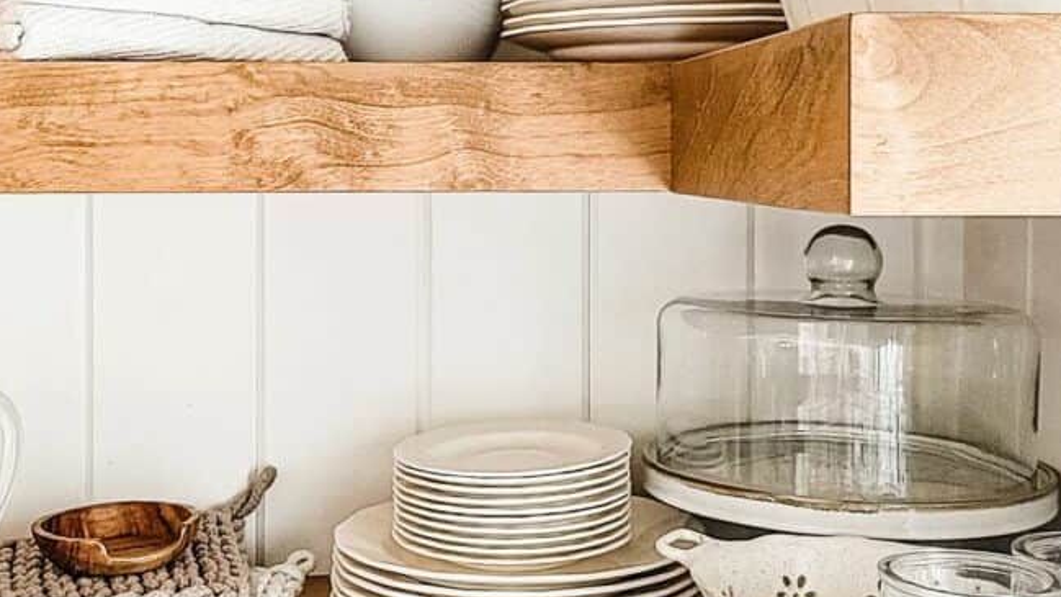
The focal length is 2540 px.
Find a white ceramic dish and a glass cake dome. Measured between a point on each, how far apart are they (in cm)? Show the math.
White ceramic dish: pixel (862, 519), depth ≈ 171.4 cm
Glass cake dome: pixel (849, 409), depth ≈ 180.1 cm
Offset across the image ≈ 6.5 cm
Depth offset = 180.1 - 171.4 = 8.7 cm
Straight-line distance = √(offset across the image² + depth offset²) = √(6.5² + 8.7²) = 10.9 cm
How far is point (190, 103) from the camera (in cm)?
165.3
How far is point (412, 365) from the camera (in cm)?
202.6
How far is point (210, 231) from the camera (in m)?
2.014
